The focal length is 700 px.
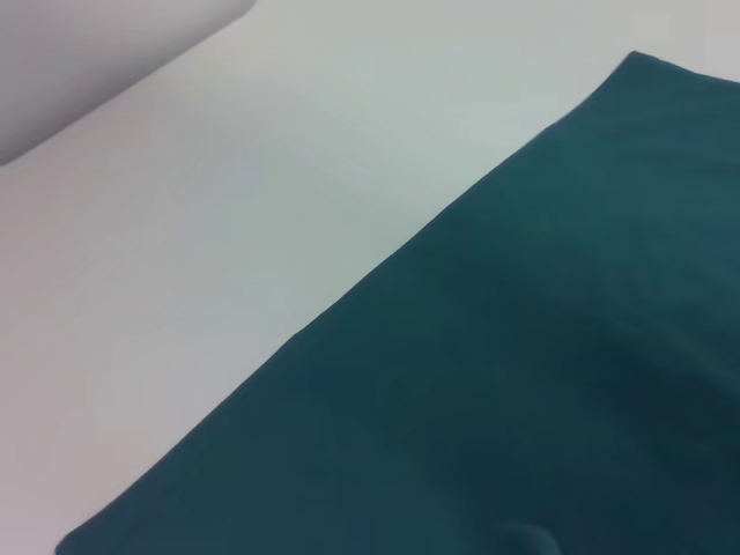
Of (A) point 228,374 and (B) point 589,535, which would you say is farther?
(A) point 228,374

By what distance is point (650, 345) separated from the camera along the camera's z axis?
371mm

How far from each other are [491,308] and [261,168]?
0.257 m

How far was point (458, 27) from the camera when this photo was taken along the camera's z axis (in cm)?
66.0

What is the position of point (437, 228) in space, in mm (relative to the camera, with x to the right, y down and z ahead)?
(51, -36, 477)

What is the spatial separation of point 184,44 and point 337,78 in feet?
0.740

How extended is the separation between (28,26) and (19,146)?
116mm

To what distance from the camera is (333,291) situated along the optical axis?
1.514 ft

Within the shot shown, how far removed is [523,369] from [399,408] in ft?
0.231

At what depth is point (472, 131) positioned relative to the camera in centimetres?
54.3

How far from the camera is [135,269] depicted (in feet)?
1.751

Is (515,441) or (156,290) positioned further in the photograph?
(156,290)

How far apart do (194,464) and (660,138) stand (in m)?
0.366

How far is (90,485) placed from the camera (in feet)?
1.335

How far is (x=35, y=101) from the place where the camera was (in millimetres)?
700

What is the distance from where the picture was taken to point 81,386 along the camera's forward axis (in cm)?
46.3

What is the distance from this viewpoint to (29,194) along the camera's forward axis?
25.65 inches

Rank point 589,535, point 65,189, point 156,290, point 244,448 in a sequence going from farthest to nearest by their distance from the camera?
point 65,189, point 156,290, point 244,448, point 589,535

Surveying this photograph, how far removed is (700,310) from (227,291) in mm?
295

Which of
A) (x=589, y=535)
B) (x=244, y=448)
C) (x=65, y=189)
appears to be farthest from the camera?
(x=65, y=189)

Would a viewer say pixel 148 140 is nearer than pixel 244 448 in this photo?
No

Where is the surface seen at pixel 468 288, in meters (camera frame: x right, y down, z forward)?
(0.065, 0.005, 0.432)

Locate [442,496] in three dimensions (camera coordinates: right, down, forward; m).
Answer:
(0.039, 0.105, 0.344)
